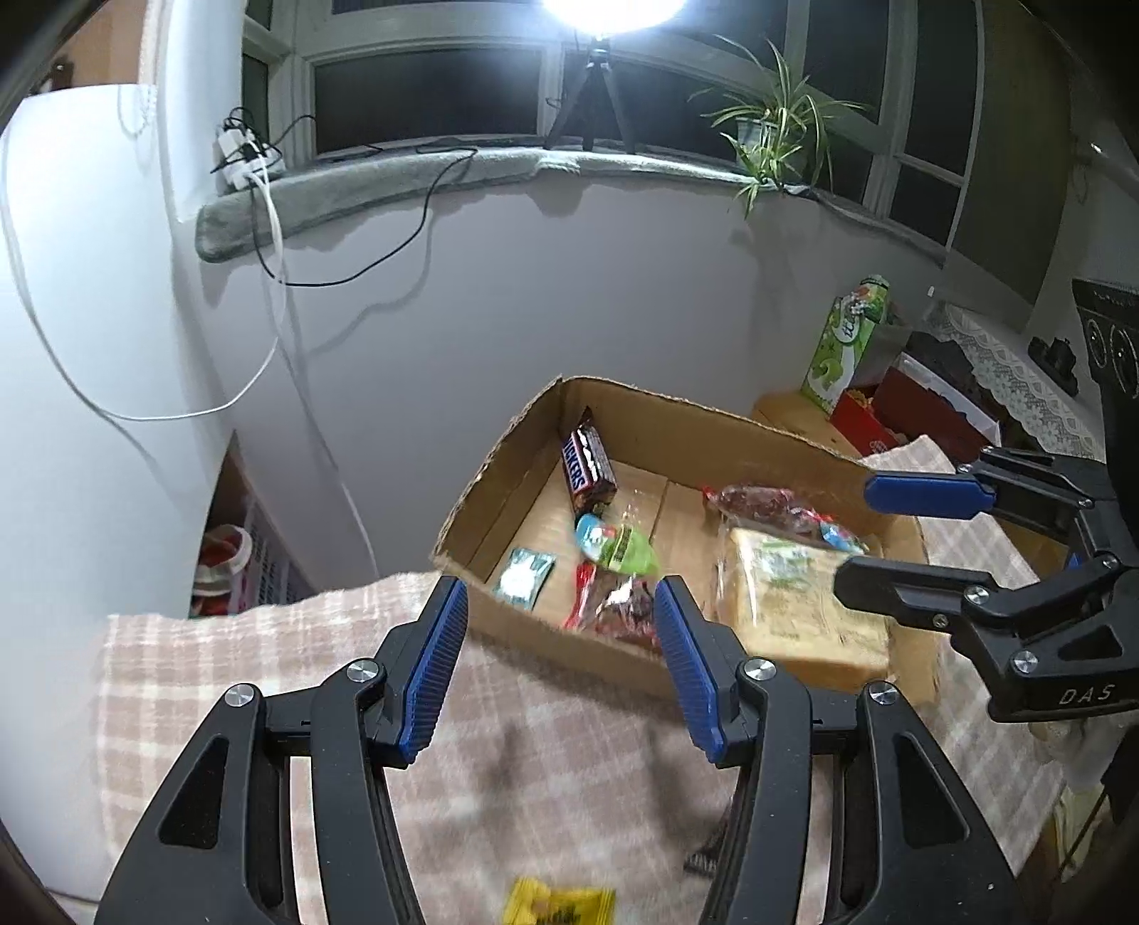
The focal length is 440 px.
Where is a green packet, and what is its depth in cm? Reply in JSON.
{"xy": [624, 547], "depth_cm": 23.7}
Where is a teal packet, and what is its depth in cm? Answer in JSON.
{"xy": [525, 577], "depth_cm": 23.7}
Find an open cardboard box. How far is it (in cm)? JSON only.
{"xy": [499, 613], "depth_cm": 18.0}
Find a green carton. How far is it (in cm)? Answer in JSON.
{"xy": [846, 349], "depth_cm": 75.1}
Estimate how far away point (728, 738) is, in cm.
6.4
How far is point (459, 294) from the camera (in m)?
0.53
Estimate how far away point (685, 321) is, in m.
0.67
